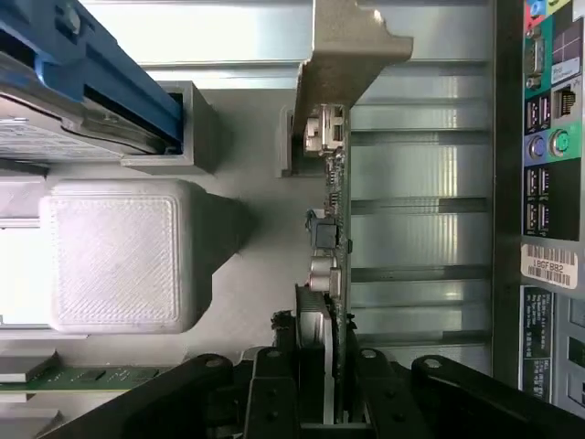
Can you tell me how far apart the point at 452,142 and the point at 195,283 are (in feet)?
0.614

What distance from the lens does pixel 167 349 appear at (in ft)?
0.675

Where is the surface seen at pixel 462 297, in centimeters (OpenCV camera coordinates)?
(10.1, 4.3, 21.1)

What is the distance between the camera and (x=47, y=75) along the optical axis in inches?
2.88

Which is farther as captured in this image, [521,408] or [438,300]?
[438,300]

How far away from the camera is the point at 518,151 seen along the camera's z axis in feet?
0.628

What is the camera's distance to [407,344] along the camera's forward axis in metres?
0.213

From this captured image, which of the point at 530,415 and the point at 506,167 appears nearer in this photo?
the point at 530,415

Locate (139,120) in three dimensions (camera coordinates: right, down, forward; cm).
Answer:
(-5.2, -3.6, 12.3)

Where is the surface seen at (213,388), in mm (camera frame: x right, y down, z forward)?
(-21, 44, 96)

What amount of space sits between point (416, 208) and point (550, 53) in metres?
0.097

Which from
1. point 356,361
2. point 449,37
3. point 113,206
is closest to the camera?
point 113,206

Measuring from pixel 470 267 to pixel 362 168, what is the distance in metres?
0.086

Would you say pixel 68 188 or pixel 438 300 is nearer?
pixel 68 188

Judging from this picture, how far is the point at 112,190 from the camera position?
0.206 ft

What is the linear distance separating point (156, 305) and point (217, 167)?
14.7 centimetres

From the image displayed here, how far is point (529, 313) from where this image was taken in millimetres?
197

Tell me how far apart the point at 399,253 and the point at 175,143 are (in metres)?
0.136

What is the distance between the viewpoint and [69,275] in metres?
0.063

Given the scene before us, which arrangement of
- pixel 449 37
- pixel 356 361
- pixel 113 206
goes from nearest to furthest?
pixel 113 206, pixel 356 361, pixel 449 37

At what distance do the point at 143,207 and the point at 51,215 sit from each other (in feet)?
0.054

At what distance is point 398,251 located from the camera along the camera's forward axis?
0.210 m

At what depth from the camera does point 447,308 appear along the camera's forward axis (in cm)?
21.1
